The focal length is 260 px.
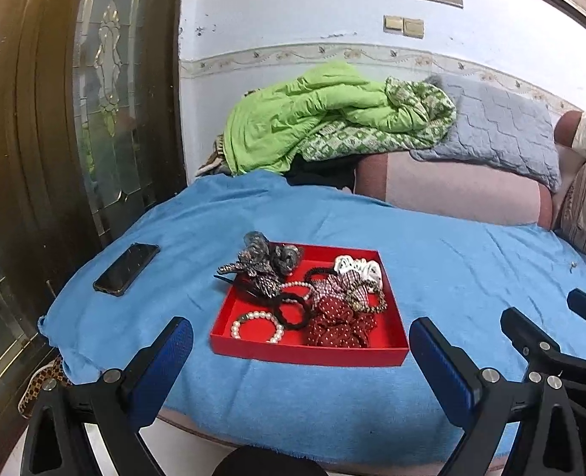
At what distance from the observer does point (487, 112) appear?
66.3 cm

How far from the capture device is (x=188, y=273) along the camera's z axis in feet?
1.424

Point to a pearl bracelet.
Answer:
[257, 327]

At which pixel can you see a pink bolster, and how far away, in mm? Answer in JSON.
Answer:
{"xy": [453, 194], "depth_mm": 726}

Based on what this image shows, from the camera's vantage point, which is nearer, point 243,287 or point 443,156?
point 243,287

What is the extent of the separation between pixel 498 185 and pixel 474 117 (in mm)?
248

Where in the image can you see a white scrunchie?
[359, 269]

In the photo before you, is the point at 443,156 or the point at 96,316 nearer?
the point at 96,316

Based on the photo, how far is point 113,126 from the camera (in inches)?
30.28

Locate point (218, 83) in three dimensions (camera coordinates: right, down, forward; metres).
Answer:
(-0.366, -0.744, 1.068)

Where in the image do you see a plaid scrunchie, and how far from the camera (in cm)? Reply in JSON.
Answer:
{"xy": [338, 290], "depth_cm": 36.5}

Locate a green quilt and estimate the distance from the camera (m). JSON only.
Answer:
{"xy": [325, 122], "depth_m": 0.852}

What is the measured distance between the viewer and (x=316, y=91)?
79.1 cm

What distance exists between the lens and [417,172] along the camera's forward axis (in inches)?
29.56

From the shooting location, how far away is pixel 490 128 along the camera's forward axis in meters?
0.658

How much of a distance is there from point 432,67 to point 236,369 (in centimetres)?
118.3

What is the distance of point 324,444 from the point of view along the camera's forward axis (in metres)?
0.203

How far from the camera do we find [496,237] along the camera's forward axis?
1.922 feet

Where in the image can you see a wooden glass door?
(49,130)

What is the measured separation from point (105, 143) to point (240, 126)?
537 mm

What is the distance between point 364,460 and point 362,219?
0.567 metres

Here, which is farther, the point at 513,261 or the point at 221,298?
the point at 513,261

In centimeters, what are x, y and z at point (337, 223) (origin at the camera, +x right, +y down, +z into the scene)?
(11.0, -3.5, 63.6)
